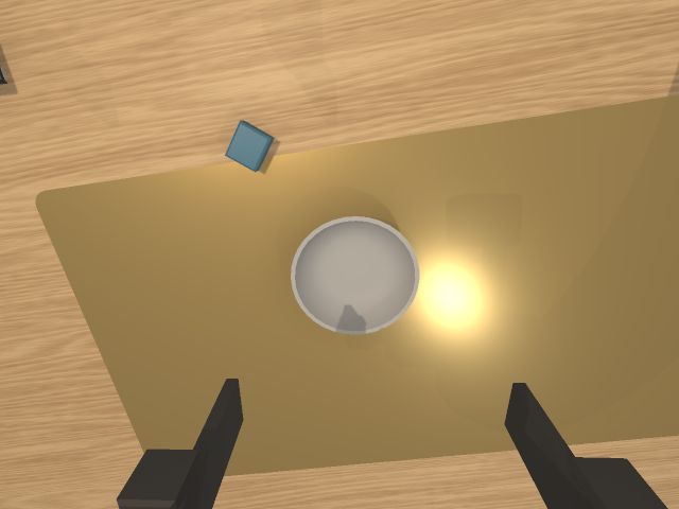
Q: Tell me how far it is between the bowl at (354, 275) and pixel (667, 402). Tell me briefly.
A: They're about 29.7 cm apart.
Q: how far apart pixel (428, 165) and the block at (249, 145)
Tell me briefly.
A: 12.0 cm
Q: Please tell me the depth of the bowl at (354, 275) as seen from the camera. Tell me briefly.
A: 26.9 cm from the camera.
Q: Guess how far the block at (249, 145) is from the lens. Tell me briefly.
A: The block at (249, 145) sits about 22.9 cm away.
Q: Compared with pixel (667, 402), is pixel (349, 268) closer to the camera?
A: Yes
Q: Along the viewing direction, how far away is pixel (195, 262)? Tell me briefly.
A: 27.2 cm or so.
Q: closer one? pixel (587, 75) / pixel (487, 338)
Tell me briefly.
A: Pixel (587, 75), by the look of it.
